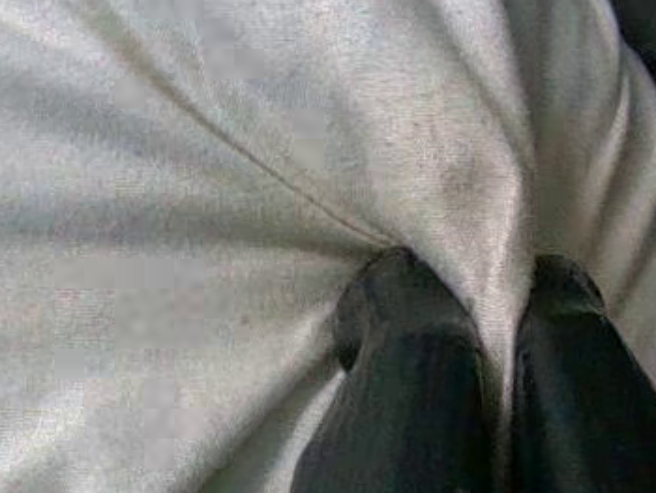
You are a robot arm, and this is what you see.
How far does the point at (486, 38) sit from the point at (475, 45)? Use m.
It comes to 0.002 metres.
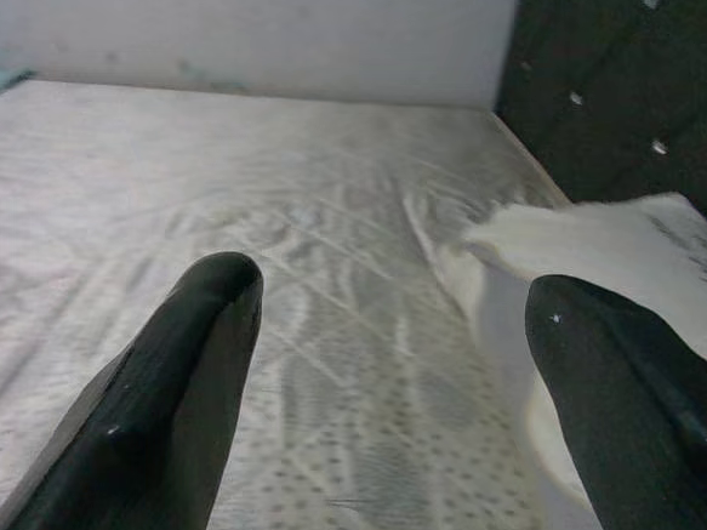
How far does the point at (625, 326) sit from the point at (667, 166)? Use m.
It comes to 0.763 metres.
